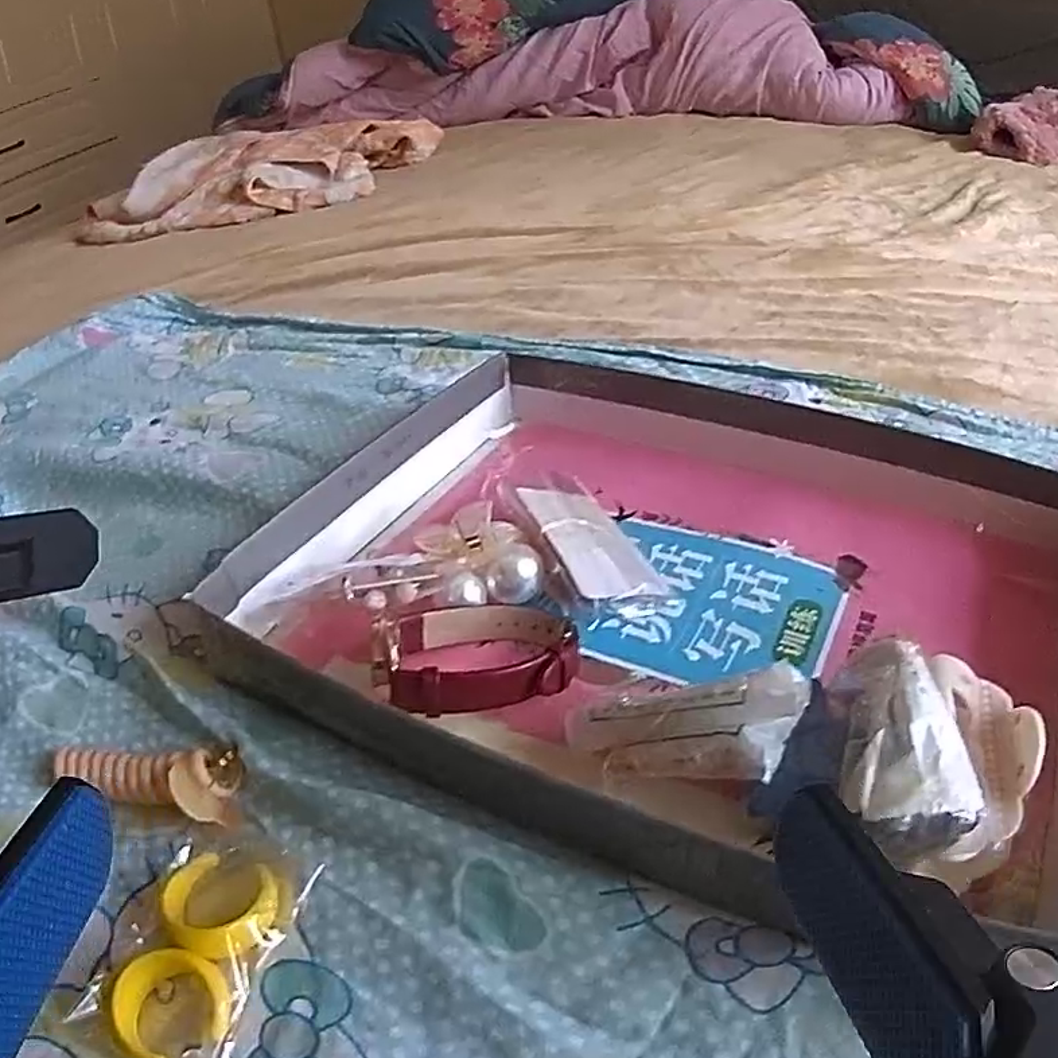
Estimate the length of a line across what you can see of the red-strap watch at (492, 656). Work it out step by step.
Physical span ≈ 6.6 cm
Opposite edges: (374, 669), (576, 647)
Span in pixels = √((576 − 374)² + (669 − 647)²) = 203 px
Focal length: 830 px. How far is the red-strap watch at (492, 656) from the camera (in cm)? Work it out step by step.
Distance = focal length × physical span ÷ span in pixels = 830 × 6.6 ÷ 203 = 27.0 cm
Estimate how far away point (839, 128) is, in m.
1.139
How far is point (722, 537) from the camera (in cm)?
33.2
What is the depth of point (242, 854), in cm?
24.1
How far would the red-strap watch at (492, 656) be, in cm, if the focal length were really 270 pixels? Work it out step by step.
Distance = focal length × physical span ÷ span in pixels = 270 × 6.6 ÷ 203 = 8.8 cm
